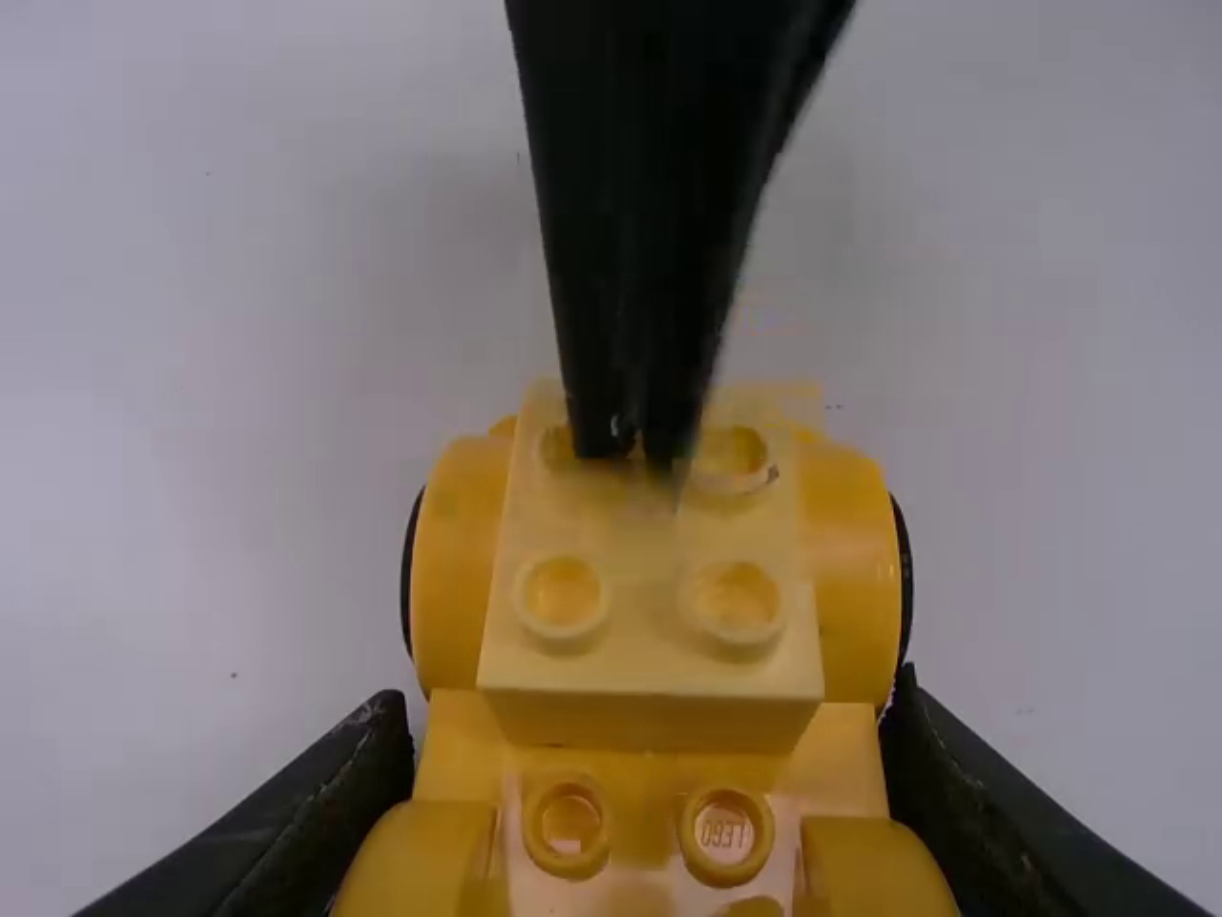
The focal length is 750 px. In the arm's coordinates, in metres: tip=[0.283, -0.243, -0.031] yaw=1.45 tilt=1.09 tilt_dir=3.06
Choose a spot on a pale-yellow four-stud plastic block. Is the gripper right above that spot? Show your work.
Pale-yellow four-stud plastic block: at (650, 658)
Spot straight below the gripper: (631, 736)
Offset right in the picture ≈ 0.004 m
Offset up in the picture ≈ -0.002 m
Picture right, in the arm's axes = (cos(yaw), sin(yaw)) = (cos(1.45), sin(1.45)) = (0.121, 0.993)
Picture up, in the arm's axes = (-sin(yaw), cos(yaw)) = (-0.993, 0.121)
Move = offset right · picture right + offset up · picture up = 0.004 · (0.121, 0.993) + (-0.002) · (-0.993, 0.121) = (0.002, 0.004) m
Target = tip + move = (0.283, -0.243) + (0.002, 0.004) = (0.285, -0.239) m
Distance to move = √(0.002² + 0.004²) = 0.004 m
Lined up (within 0.02 m)? 0.004 < 0.02, so yes
